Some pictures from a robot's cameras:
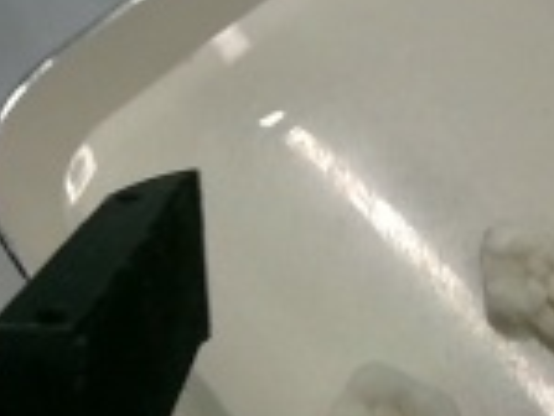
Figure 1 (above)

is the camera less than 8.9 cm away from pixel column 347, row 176 No
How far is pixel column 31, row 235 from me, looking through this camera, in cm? Approx. 16.6 cm
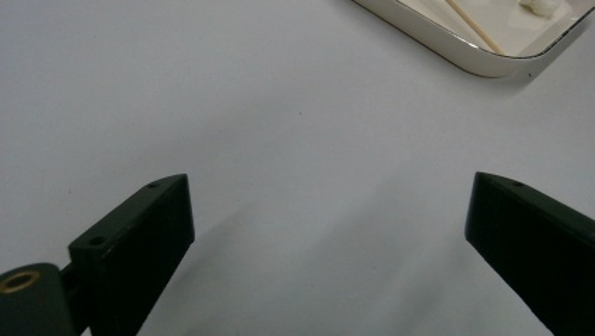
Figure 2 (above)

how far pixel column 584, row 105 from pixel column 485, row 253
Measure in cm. Approx. 14.6 cm
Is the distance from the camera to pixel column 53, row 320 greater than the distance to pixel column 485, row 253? No
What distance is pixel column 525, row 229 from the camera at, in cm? Approx. 7.2 cm
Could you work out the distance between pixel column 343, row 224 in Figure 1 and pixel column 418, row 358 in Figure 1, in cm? Approx. 3.1 cm
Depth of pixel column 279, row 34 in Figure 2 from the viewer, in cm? Approx. 18.1 cm
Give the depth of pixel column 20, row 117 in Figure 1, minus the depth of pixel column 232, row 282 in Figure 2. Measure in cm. 7.0 cm
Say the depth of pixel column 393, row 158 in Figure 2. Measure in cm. Approx. 13.7 cm
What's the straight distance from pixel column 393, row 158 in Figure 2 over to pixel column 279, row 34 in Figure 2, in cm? Approx. 10.3 cm
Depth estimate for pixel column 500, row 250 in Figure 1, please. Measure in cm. Approx. 13.5 cm
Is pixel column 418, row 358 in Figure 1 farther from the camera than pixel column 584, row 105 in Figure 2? No
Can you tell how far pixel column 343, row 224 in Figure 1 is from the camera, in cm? Approx. 15.8 cm
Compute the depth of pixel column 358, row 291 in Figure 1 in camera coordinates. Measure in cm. Approx. 15.0 cm
